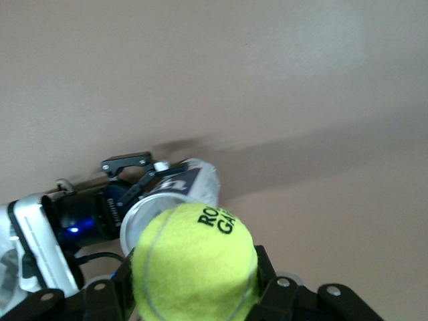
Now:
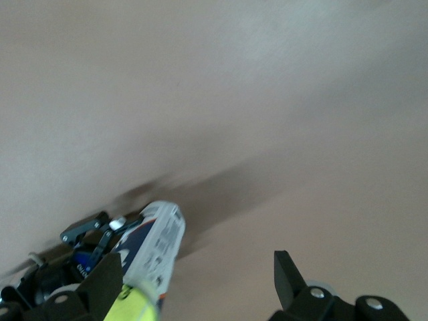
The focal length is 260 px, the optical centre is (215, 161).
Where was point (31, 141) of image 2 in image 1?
[85, 69]
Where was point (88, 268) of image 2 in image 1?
[120, 204]
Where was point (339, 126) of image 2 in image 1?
[390, 124]
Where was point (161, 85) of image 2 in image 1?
[229, 43]
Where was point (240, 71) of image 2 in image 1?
[309, 47]
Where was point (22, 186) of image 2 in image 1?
[63, 113]
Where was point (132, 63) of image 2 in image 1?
[206, 14]
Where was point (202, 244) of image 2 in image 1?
hidden
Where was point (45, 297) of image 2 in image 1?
[72, 223]
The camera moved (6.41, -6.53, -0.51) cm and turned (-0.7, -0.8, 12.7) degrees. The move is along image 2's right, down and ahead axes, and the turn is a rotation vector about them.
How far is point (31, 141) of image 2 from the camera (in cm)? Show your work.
In image 1: (85, 69)
Lens distortion: small
Without the rotation = (85, 69) rotated by (0.7, 0.8, -12.7) degrees = (72, 97)
Parallax in y = 97 - 141 = -44 px
Pixels from centre = 97 - 161 = -64 px
Depth = (focal length * move down - pixels from centre * move ahead) / parallax = (260 * (-6.53) - (-64) * (-0.51)) / (-44) = (-1697.8 - 32.64) / (-44) = -1730.44 / (-44) = 39.3 cm
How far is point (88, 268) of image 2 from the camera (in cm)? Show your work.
In image 1: (120, 204)
Lens distortion: small
Without the rotation = (120, 204) rotated by (0.7, 0.8, -12.7) degrees = (136, 220)
Parallax in x = 136 - 88 = 48 px
Pixels from centre = 136 - 215 = -79 px
Depth = (focal length * move right - pixels from centre * move ahead) / parallax = (260 * 6.41 - (-79) * (-0.51)) / 48 = (1666.6 - 40.29) / 48 = 1626.31 / 48 = 33.9 cm
